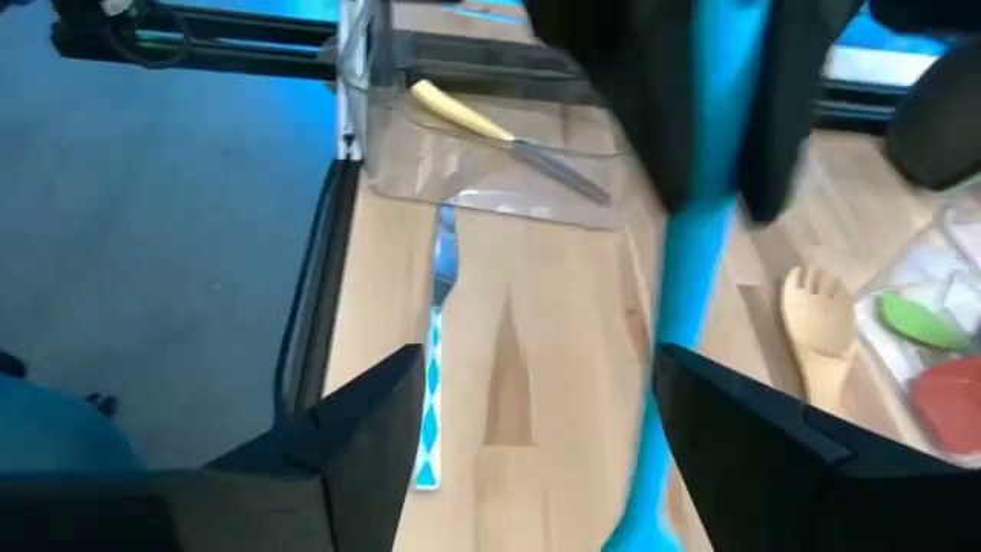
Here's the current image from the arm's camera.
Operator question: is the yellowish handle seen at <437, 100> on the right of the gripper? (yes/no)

No.

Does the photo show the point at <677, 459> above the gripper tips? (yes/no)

No.

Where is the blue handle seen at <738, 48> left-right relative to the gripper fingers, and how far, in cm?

Right by 3.6 cm.

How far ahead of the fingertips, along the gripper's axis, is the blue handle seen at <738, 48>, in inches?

~0.4 in.

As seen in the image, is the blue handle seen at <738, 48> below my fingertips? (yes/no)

No.

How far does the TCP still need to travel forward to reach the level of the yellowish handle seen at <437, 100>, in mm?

~401 mm.

